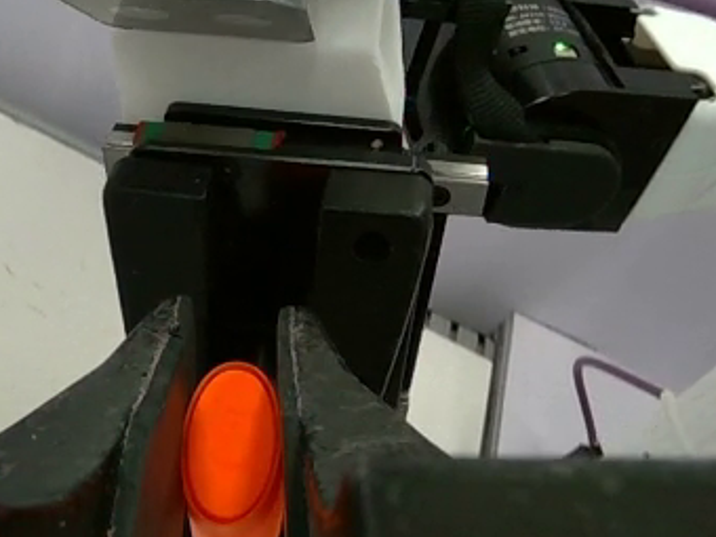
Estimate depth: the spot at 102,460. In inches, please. 3.0 inches
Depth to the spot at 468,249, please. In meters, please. 0.818 meters
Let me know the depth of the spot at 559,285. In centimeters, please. 82.0 centimeters
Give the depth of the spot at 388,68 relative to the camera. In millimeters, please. 161 millimeters
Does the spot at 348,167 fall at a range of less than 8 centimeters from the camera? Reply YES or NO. NO
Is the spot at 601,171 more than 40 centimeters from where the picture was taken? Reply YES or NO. NO
